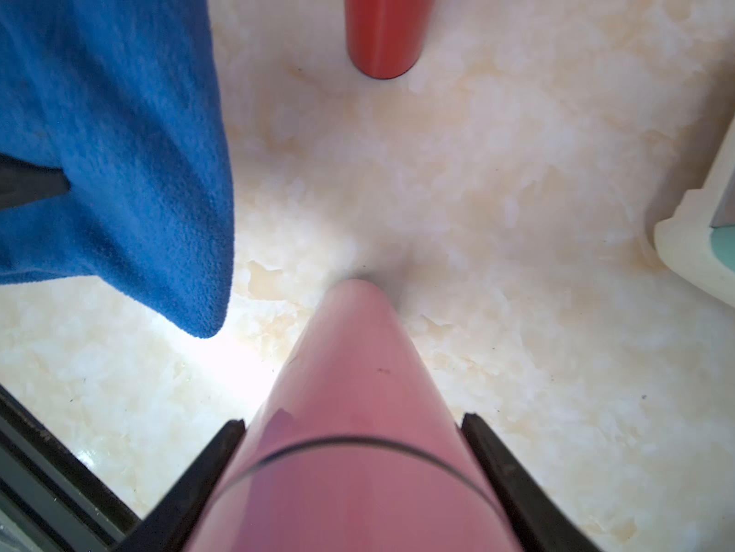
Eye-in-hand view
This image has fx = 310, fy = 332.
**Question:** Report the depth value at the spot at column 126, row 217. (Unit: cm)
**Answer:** 11.7 centimeters

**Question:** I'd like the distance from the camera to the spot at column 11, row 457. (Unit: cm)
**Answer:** 26.0 centimeters

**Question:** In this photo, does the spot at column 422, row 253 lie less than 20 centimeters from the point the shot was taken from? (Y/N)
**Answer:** N

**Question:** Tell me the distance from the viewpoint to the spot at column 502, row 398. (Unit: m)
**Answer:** 0.271 meters

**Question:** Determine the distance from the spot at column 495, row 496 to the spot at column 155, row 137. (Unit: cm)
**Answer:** 14.9 centimeters

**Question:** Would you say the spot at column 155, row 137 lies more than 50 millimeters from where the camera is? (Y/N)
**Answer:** Y

